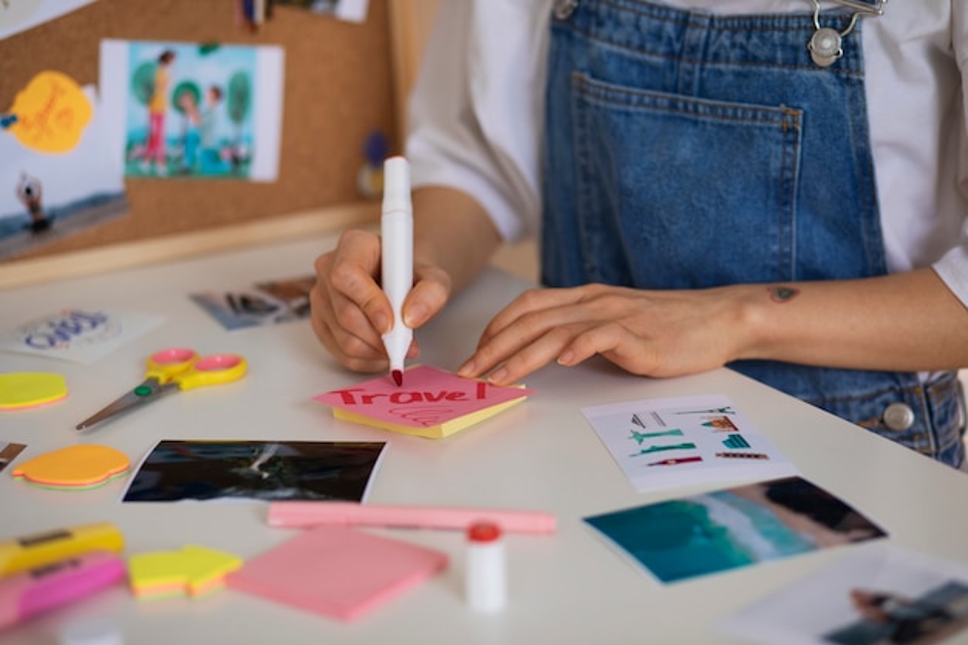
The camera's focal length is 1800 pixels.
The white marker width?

0.6 in

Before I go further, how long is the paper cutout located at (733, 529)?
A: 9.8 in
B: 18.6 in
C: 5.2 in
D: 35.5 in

C

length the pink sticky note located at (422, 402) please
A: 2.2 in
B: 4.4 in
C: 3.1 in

B

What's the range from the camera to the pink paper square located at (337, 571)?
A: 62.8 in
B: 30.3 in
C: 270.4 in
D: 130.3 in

B

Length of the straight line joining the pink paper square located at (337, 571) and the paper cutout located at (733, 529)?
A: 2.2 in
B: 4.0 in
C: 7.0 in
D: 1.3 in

C

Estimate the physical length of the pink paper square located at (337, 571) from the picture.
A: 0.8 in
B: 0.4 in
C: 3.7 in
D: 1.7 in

C

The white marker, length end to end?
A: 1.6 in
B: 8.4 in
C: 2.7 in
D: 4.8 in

D

